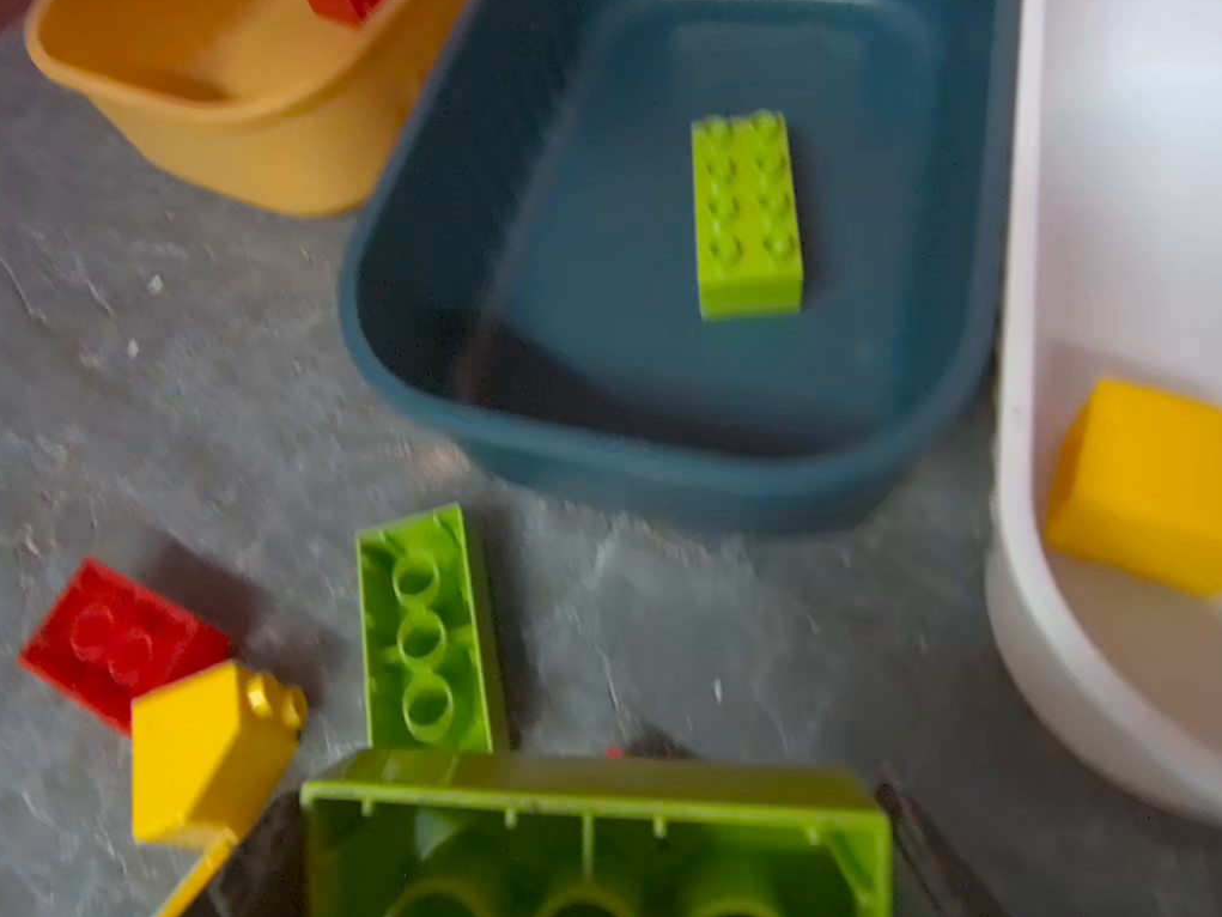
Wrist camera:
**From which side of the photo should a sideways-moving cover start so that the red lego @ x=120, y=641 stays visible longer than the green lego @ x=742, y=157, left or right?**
right

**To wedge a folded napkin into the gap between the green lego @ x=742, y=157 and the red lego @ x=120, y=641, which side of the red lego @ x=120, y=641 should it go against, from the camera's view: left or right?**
right

